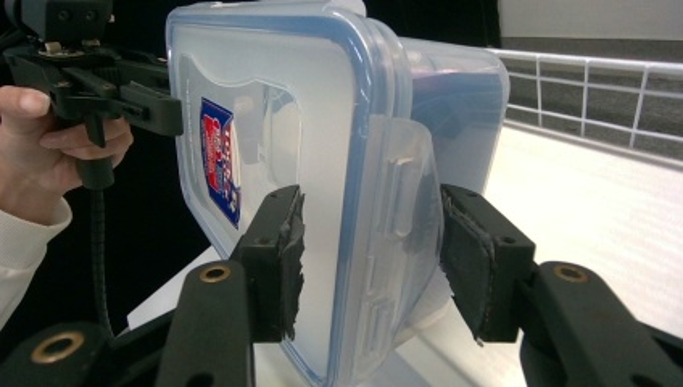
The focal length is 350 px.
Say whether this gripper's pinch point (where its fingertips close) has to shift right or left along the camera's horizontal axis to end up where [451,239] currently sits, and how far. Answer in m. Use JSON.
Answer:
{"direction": "right", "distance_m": 0.020}

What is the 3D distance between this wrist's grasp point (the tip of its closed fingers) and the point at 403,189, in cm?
2.5

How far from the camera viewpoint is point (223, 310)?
0.051 m

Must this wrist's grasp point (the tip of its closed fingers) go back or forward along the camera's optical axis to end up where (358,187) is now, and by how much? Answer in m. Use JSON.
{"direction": "back", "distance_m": 0.028}

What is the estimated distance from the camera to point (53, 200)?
31.3cm

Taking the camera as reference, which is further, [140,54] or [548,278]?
[140,54]

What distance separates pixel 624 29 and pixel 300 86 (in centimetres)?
184.2

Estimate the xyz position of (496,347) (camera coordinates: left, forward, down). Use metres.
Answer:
(-0.143, 0.319, 0.142)

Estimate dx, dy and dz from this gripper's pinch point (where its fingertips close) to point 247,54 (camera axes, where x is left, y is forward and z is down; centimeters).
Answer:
(4.7, 3.0, -6.3)

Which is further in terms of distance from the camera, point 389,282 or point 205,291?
point 389,282

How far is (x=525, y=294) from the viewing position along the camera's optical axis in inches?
2.67

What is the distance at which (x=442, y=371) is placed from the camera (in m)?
0.325

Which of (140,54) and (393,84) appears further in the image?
(140,54)

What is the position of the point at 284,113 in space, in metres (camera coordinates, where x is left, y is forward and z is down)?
(0.019, 0.120, -0.027)

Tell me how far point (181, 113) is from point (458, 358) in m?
0.313

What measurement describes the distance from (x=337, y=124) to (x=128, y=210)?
46.13 inches

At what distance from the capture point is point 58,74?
21.6 centimetres

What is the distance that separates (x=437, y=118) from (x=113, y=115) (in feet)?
0.692

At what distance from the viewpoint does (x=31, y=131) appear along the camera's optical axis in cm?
24.9

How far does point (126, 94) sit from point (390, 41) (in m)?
0.193

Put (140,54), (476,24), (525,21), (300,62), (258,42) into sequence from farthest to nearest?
(525,21) → (476,24) → (140,54) → (258,42) → (300,62)

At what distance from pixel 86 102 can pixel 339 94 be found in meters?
0.199

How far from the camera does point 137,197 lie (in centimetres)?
106.3

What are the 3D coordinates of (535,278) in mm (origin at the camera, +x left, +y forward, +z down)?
(-38, 68, 17)

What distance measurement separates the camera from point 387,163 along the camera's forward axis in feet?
0.278

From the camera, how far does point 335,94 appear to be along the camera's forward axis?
90 millimetres

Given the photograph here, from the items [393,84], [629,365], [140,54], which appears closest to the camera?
[629,365]
